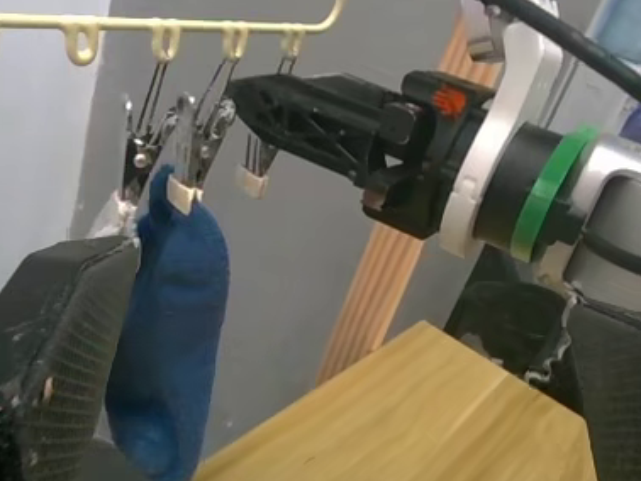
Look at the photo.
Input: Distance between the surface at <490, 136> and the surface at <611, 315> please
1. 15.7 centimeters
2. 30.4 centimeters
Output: 1
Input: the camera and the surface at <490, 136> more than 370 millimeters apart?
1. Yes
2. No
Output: 2
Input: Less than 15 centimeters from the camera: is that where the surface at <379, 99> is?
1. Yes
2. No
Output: 2
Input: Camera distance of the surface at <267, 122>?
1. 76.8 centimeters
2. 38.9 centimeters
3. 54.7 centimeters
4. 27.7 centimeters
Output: 4
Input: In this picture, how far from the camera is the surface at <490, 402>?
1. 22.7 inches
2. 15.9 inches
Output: 1
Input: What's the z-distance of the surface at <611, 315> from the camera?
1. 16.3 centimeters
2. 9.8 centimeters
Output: 2
